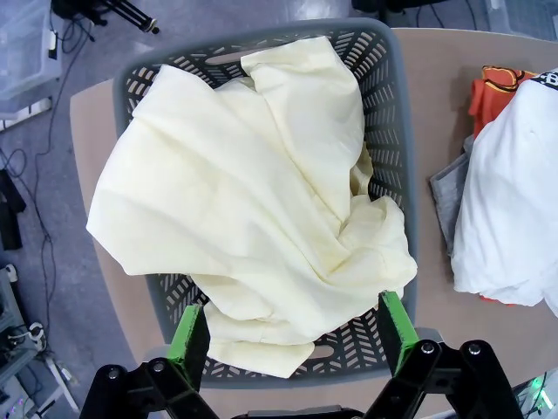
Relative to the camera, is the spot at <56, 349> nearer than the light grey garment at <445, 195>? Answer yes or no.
no
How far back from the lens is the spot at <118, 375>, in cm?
8.6 cm
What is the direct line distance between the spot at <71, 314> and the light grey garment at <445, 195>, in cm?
186.3 cm
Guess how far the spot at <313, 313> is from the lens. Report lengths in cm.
18.7 cm
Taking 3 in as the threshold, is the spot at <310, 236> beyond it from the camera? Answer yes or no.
yes
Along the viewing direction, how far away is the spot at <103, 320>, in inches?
56.5 in
